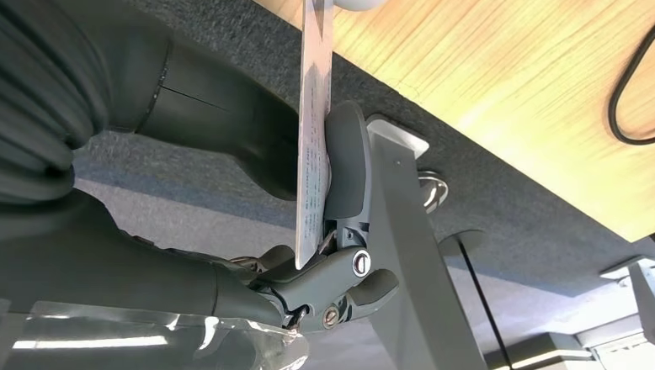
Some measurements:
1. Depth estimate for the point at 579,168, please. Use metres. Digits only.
0.293
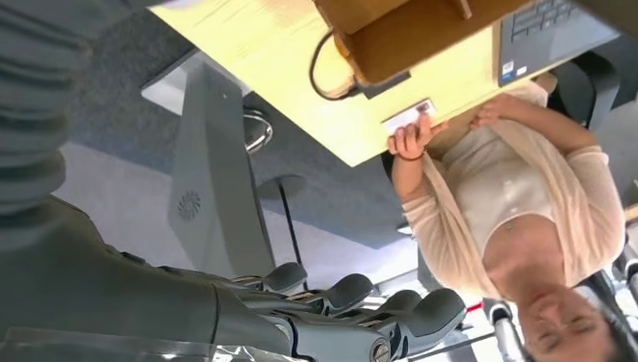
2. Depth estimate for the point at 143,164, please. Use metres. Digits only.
1.873
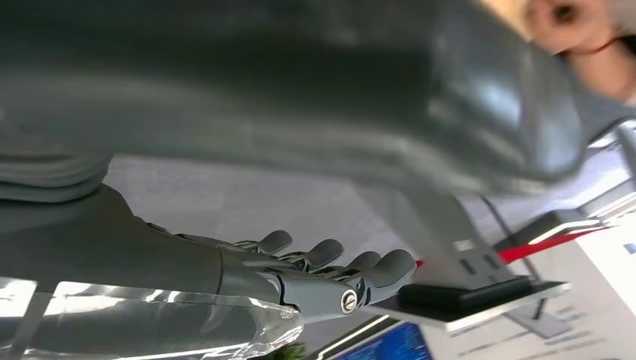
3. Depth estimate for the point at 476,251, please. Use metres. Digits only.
0.917
